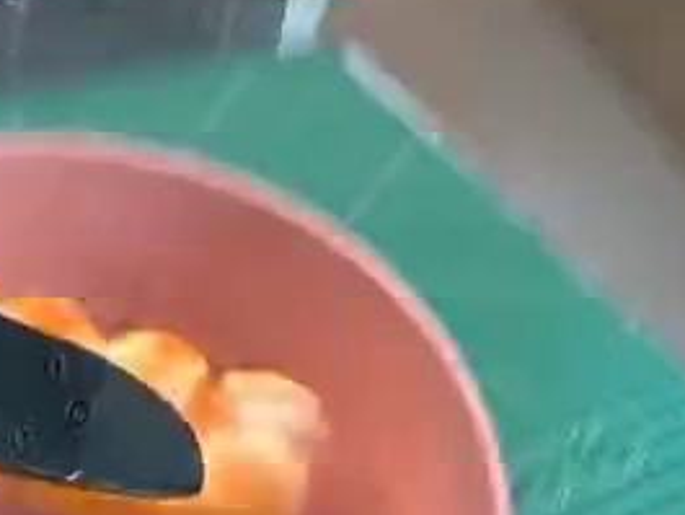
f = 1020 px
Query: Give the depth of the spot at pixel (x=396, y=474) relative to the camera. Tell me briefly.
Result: 23.6cm from the camera.
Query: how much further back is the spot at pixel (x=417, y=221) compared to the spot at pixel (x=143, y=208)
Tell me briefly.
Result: About 18.2cm.
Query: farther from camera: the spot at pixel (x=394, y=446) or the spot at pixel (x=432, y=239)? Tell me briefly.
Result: the spot at pixel (x=432, y=239)
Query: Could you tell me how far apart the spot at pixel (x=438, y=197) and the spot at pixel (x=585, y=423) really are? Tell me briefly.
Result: Straight line: 12.4cm.
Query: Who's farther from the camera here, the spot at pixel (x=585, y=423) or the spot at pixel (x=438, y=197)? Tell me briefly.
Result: The spot at pixel (x=438, y=197) is the more distant one.
